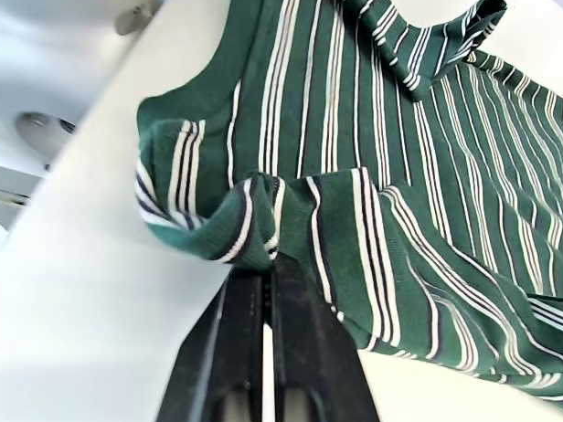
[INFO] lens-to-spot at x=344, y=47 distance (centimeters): 19.4
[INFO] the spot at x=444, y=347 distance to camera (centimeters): 10.9
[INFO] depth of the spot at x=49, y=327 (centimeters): 8.4
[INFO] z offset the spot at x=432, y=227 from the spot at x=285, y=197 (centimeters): 4.2
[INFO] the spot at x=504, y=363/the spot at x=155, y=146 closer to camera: spot at x=155, y=146
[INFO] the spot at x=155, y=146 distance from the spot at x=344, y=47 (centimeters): 15.5
